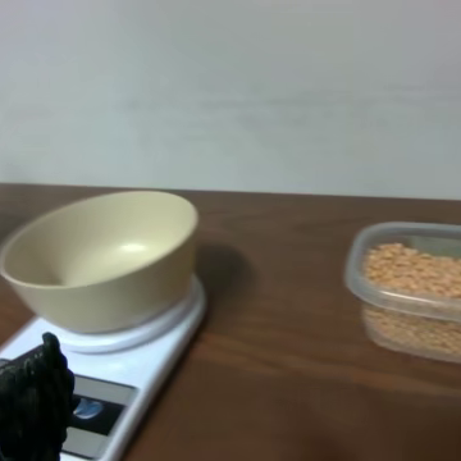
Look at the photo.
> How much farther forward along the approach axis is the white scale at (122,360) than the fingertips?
Estimated 19 cm.
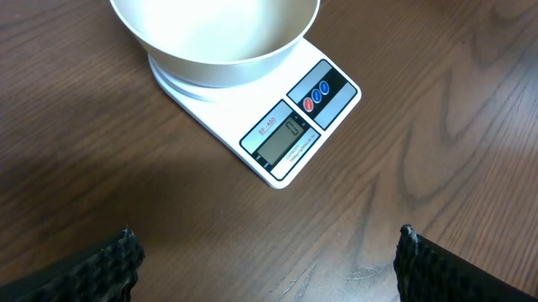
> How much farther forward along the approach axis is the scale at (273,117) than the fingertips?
Estimated 19 cm.
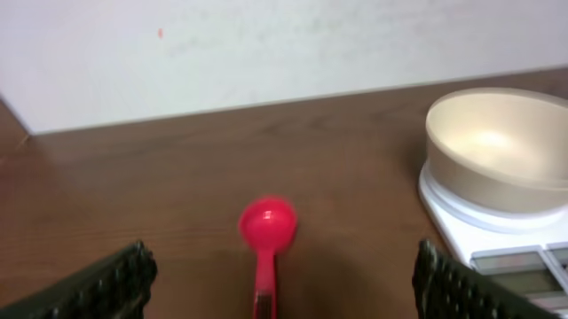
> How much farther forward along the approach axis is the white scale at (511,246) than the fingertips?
Estimated 14 cm.
